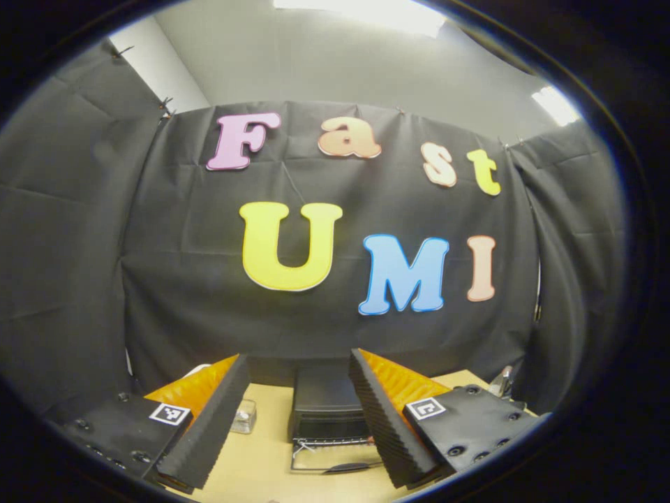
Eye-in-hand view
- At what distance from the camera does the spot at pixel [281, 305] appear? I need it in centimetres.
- The depth is 71.4 centimetres.
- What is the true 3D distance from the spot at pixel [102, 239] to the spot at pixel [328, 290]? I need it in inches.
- It's about 34.3 inches.
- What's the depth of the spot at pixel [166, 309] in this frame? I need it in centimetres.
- Depth: 63.2 centimetres.
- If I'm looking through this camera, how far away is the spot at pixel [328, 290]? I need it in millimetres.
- 746 millimetres from the camera.
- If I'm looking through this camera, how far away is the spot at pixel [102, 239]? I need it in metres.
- That's 0.473 metres.
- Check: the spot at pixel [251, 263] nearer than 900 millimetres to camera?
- Yes
